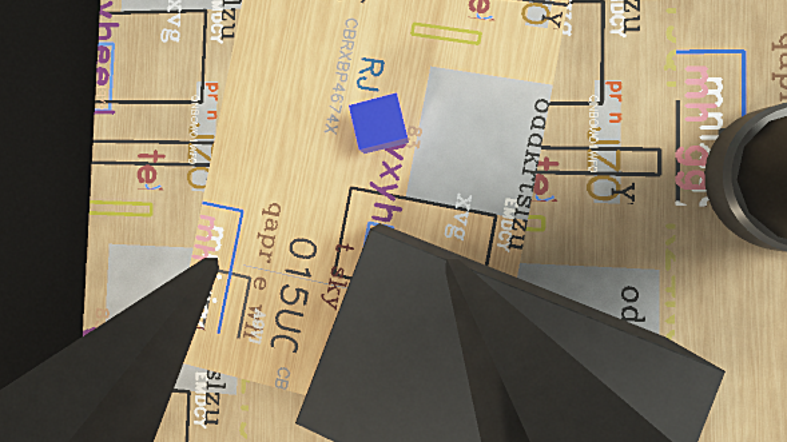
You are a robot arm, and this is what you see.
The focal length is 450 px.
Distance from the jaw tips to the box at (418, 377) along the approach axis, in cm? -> I'd say 5 cm.
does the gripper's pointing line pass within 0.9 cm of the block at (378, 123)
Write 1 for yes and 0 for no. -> 0
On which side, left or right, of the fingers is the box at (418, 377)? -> My answer: right.
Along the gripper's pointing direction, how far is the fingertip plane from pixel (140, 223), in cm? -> 16 cm along the approach axis.
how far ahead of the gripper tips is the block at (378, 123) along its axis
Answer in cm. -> Something like 15 cm.
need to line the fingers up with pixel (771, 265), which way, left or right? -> Pixel (771, 265)? right.
